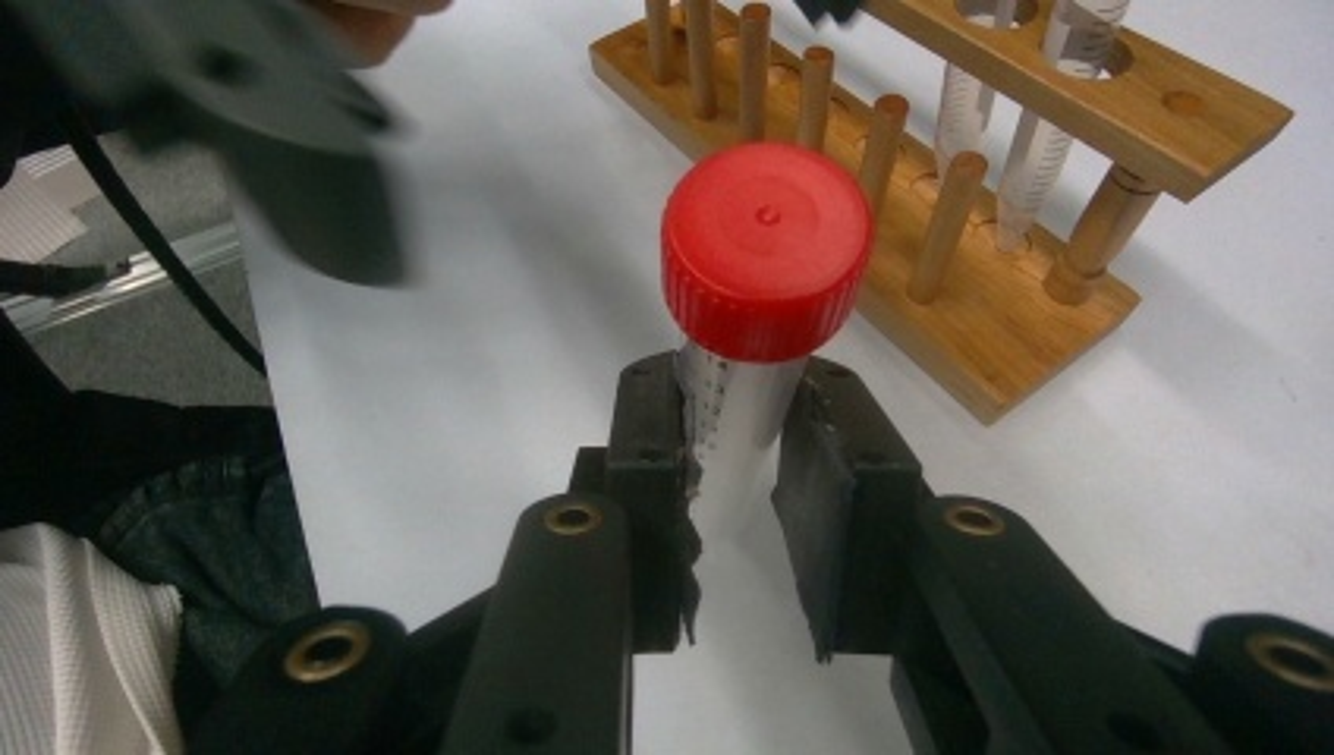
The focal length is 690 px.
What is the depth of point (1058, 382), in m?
0.224
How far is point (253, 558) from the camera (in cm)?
27.9
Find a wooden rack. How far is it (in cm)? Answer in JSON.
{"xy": [992, 316], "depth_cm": 22.1}
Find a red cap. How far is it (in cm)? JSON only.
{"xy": [766, 215], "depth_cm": 5.4}
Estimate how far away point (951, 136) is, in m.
0.224
